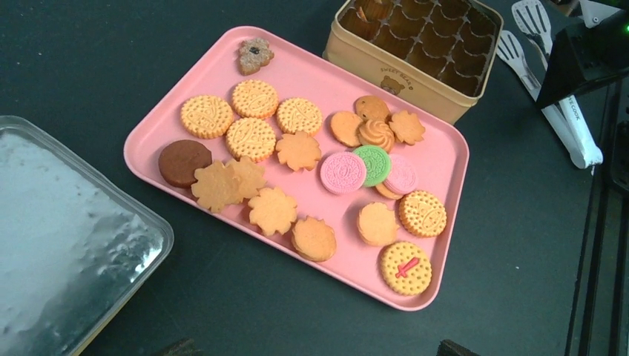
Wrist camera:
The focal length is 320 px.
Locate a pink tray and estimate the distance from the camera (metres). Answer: column 311, row 74, 0.372 m
